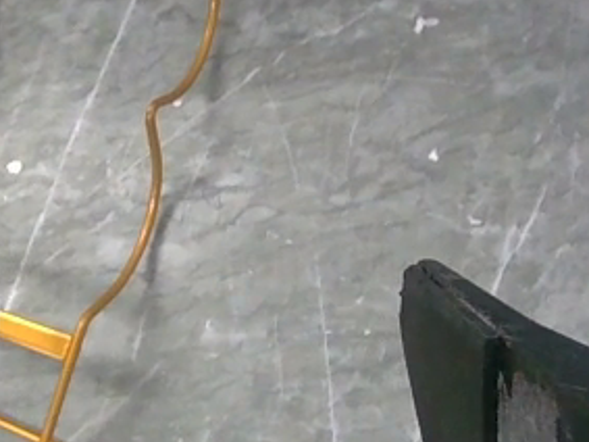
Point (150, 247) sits 415 mm from the camera.
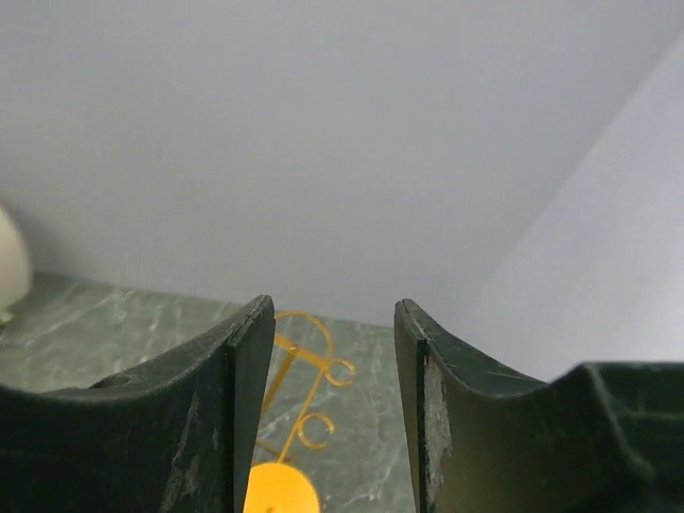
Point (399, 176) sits 731 mm from the camera.
